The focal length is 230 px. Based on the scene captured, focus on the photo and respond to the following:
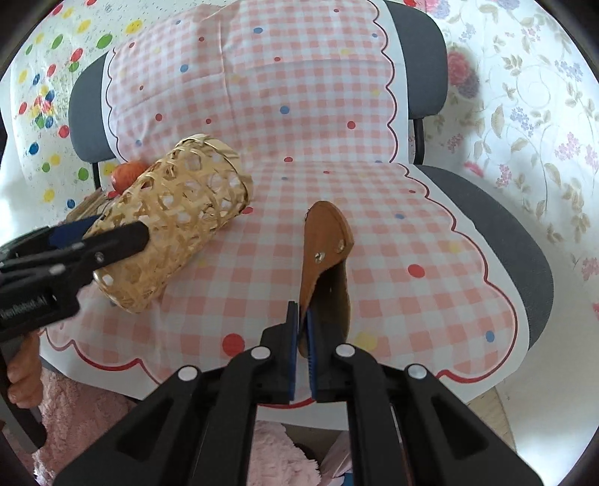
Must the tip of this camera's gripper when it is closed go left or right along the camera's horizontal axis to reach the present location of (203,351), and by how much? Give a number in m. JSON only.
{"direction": "left", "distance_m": 0.064}

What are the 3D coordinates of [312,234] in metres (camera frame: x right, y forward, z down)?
(0.009, 0.147, -0.011)

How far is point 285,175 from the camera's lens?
1.028ft

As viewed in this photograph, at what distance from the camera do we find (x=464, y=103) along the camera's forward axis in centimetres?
39.7

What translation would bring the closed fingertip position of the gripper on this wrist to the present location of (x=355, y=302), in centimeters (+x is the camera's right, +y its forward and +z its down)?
(3.9, 2.6, -0.2)

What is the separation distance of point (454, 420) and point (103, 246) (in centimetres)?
16.2

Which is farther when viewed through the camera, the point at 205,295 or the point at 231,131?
the point at 231,131

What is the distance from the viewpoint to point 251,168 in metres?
0.365

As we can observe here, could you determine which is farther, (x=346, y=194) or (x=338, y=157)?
(x=338, y=157)

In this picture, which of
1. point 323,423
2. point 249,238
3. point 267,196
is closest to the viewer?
point 323,423

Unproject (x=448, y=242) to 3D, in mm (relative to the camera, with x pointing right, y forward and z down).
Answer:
(147, 192, -10)

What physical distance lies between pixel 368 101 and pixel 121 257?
405 mm

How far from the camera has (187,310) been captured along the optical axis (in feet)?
0.490

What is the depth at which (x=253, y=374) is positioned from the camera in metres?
0.068

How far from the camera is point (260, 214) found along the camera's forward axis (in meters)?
0.233

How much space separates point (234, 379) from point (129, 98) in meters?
0.494

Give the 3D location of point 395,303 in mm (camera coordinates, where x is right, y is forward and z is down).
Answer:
(69, 151, 37)

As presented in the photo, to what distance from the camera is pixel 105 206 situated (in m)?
0.321

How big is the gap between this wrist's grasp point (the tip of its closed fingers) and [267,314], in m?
0.029

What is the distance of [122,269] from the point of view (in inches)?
4.28

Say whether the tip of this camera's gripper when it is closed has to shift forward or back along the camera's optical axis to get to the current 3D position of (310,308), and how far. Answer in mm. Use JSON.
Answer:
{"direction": "back", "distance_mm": 20}

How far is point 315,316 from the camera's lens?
10.3 cm

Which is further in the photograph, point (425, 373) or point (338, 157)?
point (338, 157)

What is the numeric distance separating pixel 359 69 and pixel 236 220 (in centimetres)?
32.1

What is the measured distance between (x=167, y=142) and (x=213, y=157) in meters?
0.276

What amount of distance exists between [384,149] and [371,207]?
0.194 m

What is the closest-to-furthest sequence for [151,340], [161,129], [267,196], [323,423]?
[323,423] < [151,340] < [267,196] < [161,129]
